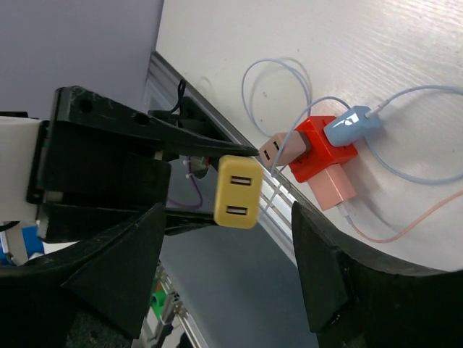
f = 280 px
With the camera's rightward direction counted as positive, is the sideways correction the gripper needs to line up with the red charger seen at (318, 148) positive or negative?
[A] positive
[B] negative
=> [A] positive
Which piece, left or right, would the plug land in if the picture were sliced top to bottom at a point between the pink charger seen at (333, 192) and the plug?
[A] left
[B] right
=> [A] left
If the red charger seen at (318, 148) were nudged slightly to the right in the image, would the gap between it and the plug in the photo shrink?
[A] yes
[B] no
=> [B] no
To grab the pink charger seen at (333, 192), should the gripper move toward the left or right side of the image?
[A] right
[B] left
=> [A] right
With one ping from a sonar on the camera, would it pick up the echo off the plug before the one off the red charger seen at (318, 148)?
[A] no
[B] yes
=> [B] yes
